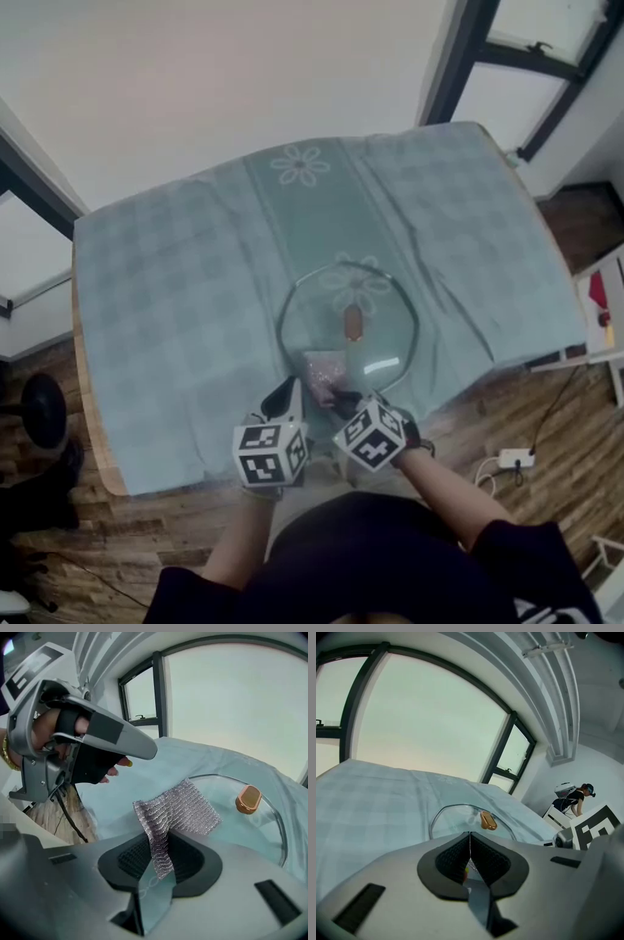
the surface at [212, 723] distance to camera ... 26.4in
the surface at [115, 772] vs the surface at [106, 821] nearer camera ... The surface at [115, 772]
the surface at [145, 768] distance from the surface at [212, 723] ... 34.0in
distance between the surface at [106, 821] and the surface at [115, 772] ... 5.1in
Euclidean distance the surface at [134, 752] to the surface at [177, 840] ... 3.8in
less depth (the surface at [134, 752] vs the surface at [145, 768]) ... The surface at [134, 752]
